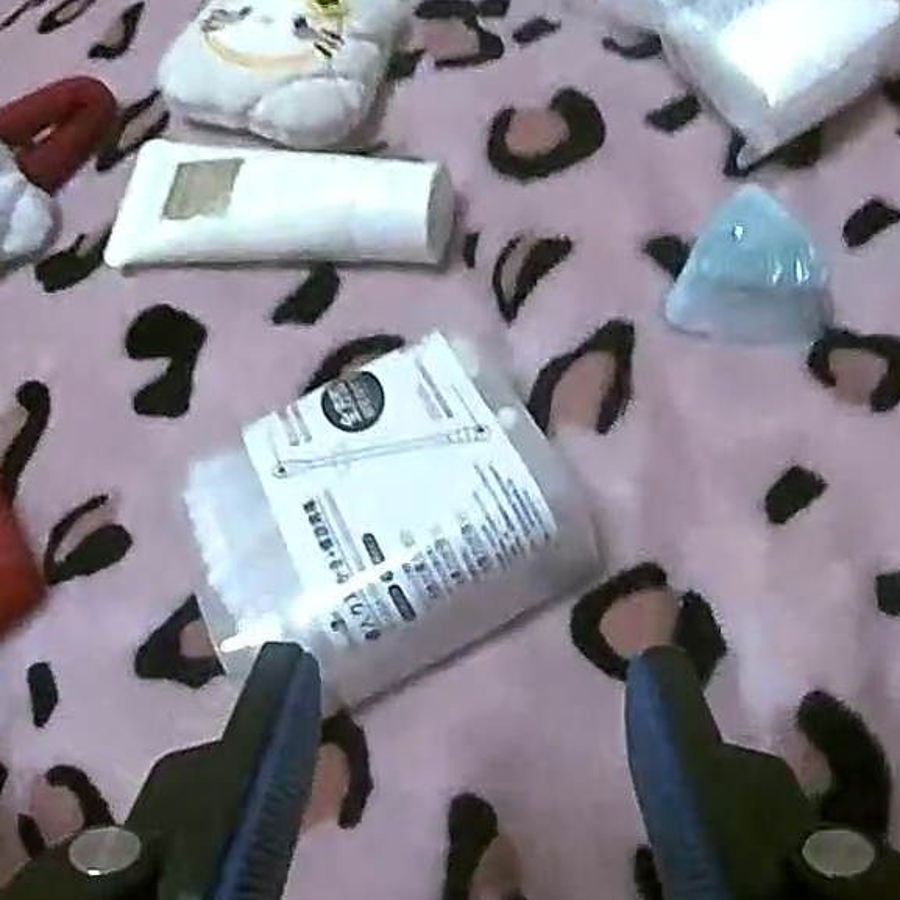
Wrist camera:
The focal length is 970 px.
Question: Give your best guess for how wide the frosted translucent plastic container at (395, 515) is. Reply in plain English.
Answer: Somewhere near 7.8 centimetres.

Question: How much distance lies between the white tube at (195, 205) and the frosted translucent plastic container at (395, 515), point to point? Reply in plain English.
Answer: I get 13.3 centimetres.

